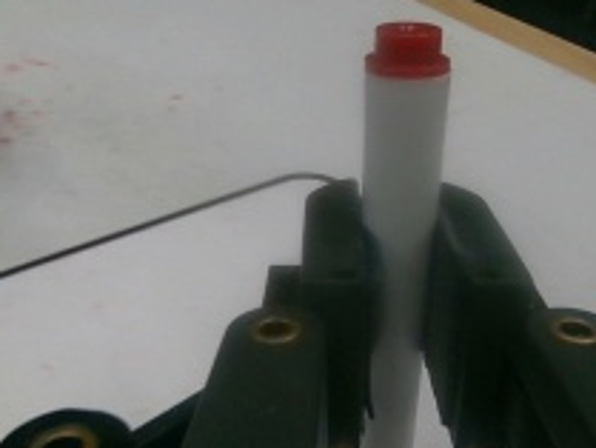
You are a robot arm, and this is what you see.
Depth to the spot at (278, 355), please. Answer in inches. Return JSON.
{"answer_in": 2.6}
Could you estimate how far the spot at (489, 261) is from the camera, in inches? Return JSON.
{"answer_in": 3.0}
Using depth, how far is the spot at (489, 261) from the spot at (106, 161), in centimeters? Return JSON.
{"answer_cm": 22.3}
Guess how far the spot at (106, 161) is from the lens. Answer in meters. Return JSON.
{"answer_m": 0.271}
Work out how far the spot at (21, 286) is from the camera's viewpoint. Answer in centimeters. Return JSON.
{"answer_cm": 20.5}
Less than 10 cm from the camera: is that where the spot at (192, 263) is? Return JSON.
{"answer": false}
